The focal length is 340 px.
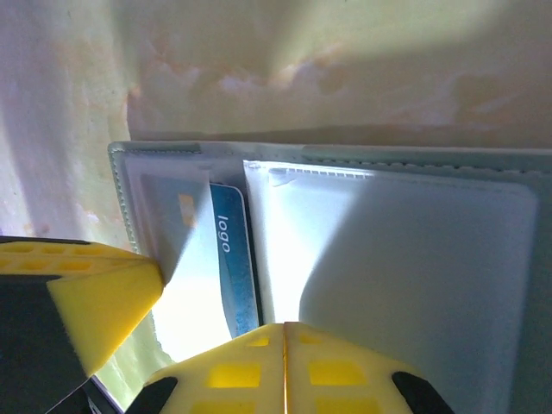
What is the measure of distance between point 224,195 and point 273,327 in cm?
3.7

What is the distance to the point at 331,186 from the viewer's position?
0.074 m

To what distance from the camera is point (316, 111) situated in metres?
0.078

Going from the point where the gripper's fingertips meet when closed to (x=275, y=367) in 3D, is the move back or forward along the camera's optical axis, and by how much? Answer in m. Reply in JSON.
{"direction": "back", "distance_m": 0.027}

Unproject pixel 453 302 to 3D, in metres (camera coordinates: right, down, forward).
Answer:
(0.034, 0.018, 0.065)

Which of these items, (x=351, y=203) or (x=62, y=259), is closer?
(x=351, y=203)

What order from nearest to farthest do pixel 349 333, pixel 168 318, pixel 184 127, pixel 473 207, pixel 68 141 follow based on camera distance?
pixel 473 207, pixel 349 333, pixel 184 127, pixel 168 318, pixel 68 141

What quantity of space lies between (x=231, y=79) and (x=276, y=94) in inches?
0.66

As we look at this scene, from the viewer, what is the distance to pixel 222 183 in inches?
3.75

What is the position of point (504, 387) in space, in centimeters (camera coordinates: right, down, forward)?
(4.4, 3.5, 6.4)

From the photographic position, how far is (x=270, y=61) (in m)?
0.083

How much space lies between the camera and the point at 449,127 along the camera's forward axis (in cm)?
6.0

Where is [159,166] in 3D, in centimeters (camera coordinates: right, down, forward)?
(-4.0, -1.4, 11.4)

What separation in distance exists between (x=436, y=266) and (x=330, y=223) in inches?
0.94

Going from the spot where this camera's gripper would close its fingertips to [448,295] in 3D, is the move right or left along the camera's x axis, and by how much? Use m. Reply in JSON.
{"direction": "right", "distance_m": 0.031}

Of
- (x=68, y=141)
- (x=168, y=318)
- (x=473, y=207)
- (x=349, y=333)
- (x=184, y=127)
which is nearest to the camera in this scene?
(x=473, y=207)

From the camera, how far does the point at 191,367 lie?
67mm

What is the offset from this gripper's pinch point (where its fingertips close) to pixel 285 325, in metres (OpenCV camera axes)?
(0.000, -0.006, -0.006)

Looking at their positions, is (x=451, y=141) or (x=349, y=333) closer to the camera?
(x=451, y=141)

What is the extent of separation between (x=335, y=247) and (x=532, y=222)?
38 millimetres

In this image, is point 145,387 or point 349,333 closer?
point 145,387

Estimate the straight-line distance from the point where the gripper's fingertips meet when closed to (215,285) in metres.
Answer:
0.031

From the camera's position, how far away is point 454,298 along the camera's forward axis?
6.4 cm

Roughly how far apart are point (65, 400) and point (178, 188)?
372 mm

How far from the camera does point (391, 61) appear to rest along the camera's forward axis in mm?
64

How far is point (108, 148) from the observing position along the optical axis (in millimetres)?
158
